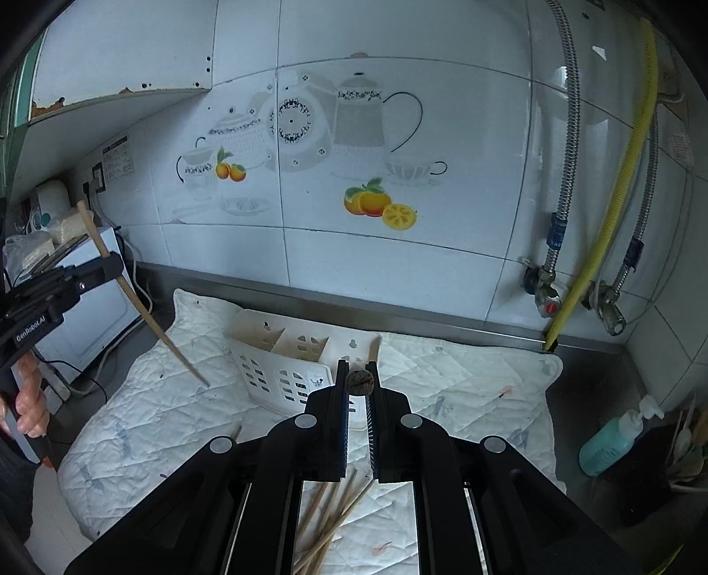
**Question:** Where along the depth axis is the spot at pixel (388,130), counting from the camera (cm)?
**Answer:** 28.8

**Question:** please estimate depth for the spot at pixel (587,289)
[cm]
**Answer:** 30.4

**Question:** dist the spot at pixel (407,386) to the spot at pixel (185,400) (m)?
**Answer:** 0.380

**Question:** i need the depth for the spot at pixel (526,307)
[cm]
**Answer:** 36.2

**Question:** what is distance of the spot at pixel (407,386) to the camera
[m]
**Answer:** 0.428

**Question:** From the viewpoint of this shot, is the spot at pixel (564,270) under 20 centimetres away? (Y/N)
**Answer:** N.

